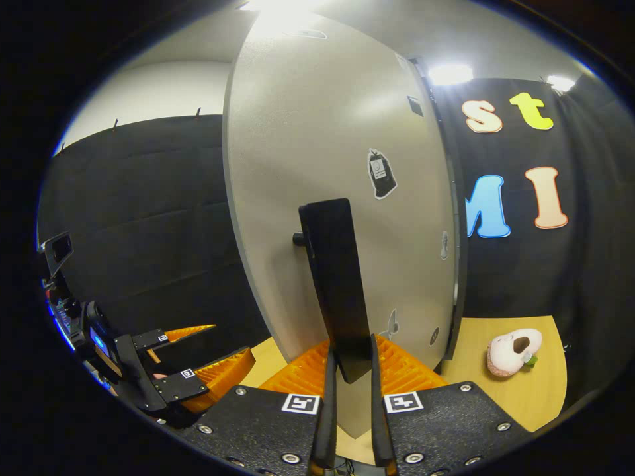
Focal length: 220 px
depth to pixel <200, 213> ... 699 millimeters
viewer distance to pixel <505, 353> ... 305 millimeters
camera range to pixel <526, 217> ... 531 millimeters
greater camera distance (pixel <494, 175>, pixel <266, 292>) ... Pixel <494, 175>
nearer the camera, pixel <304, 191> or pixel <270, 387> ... Pixel <270, 387>
